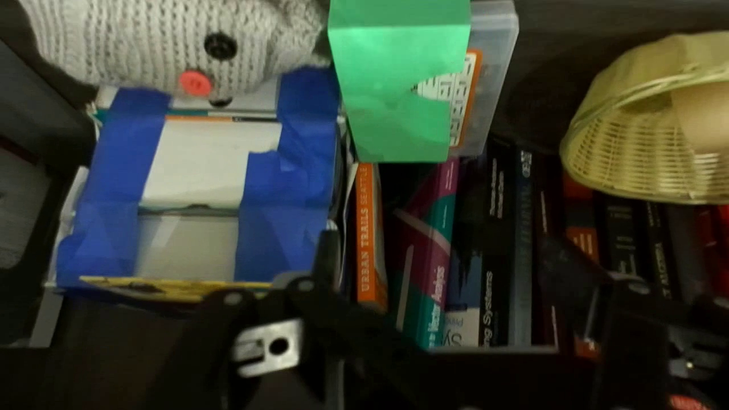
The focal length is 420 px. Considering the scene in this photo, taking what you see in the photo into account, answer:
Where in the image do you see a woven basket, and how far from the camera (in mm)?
(638, 114), 368 mm

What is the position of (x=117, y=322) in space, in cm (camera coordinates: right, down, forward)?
(-29.9, 14.1, 50.5)

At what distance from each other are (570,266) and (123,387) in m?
0.525

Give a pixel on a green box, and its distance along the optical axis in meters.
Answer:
(393, 97), 0.266 meters

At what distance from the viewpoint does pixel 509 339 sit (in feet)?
1.148

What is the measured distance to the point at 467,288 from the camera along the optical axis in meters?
0.363

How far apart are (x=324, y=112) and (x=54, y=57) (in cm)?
18.0

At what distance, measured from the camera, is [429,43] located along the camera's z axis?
0.221 metres

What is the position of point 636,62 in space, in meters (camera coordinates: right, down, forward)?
(0.178, -0.094, 0.275)

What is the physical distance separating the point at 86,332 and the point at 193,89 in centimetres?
39.8

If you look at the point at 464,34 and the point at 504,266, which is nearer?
the point at 464,34

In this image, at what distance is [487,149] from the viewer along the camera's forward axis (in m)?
0.408

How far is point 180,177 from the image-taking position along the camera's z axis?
30.7 centimetres

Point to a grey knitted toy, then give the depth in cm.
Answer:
[154, 45], 23.9 cm

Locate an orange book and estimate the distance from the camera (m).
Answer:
[367,239], 0.336 m

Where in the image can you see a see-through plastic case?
(495,80)

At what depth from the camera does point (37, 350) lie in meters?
0.489

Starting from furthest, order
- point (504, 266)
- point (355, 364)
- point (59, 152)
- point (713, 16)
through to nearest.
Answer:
point (59, 152) → point (504, 266) → point (713, 16) → point (355, 364)

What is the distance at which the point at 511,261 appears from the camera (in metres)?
0.376

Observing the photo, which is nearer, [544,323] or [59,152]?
[544,323]

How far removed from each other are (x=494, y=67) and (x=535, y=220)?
0.177 m

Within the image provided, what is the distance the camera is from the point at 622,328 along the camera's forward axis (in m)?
0.094
